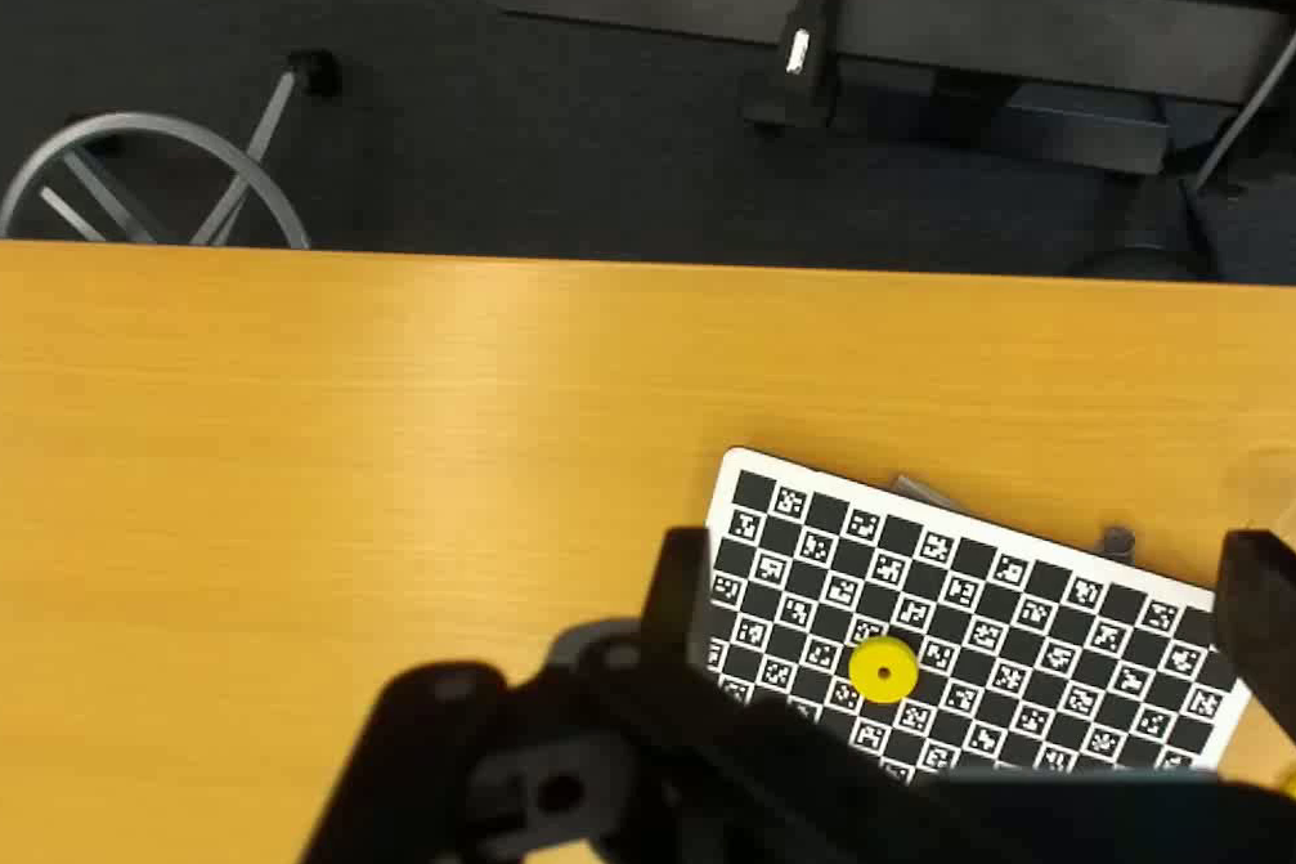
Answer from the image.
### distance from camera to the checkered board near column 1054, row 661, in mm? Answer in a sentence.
The checkered board near column 1054, row 661 appears at a camera distance of 504 millimetres.

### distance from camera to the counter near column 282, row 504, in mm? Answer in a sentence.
The counter near column 282, row 504 appears at a camera distance of 553 millimetres.

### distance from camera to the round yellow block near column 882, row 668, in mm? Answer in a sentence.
The round yellow block near column 882, row 668 appears at a camera distance of 511 millimetres.

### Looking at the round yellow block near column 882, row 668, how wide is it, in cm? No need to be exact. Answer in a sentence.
To grasp the round yellow block near column 882, row 668, the gripper must open about 4 centimetres.

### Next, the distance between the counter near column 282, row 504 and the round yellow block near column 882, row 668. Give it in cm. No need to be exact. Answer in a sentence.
In the real scene, the counter near column 282, row 504 and the round yellow block near column 882, row 668 are separated by 36 centimetres, point to point.

